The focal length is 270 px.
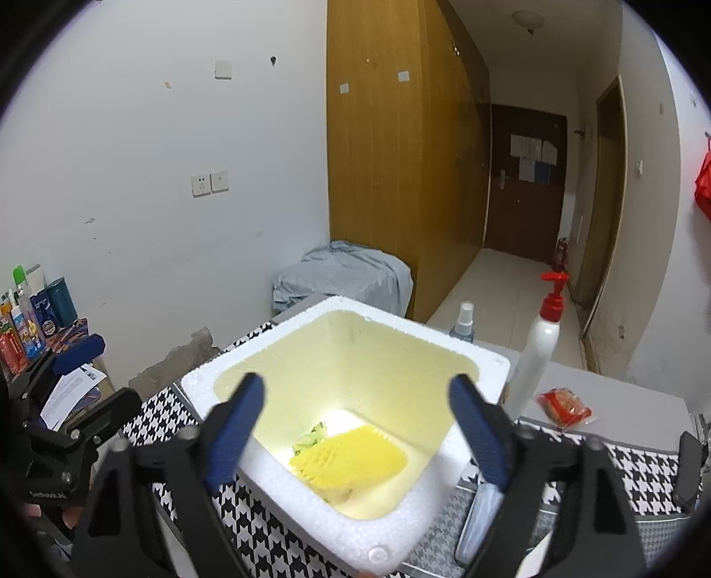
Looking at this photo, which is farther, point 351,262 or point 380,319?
point 351,262

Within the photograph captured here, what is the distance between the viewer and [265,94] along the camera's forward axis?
95.7 cm

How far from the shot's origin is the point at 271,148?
111.4cm

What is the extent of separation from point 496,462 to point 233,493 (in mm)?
288

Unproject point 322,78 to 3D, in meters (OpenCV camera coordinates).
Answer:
(-0.194, -1.301, 1.176)

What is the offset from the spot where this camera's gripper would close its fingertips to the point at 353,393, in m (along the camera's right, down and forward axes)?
(-0.005, 0.067, 0.169)

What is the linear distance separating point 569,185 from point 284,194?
341.0 centimetres

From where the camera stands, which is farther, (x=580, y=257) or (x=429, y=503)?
(x=580, y=257)

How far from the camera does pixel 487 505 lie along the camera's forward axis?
0.603 feet

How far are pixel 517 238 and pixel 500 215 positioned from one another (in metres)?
0.386

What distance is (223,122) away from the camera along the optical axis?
2.828 ft

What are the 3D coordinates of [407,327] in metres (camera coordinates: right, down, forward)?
(0.043, 0.021, 0.225)

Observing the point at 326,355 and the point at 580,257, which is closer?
the point at 326,355

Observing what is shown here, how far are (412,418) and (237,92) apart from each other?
132.5 centimetres

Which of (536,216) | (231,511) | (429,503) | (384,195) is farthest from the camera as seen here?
(536,216)

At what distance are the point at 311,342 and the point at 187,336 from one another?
3.496 ft

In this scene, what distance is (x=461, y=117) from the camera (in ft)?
5.180

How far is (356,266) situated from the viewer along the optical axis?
140.6cm

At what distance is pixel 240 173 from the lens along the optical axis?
3.394ft

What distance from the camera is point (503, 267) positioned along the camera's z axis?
284.8 centimetres

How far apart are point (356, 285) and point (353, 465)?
1030mm

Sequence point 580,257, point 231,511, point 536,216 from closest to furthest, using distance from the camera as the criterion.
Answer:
point 231,511
point 580,257
point 536,216

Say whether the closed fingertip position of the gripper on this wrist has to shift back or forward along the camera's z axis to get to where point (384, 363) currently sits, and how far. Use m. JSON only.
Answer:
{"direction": "forward", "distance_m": 0.119}

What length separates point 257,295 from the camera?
1330 millimetres

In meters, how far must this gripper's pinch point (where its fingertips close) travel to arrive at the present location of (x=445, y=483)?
0.070

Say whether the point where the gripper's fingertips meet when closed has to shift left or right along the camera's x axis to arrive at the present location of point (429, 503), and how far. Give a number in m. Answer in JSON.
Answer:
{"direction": "right", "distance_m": 0.032}

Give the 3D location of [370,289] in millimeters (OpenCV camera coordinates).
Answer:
(66, -59, 1242)
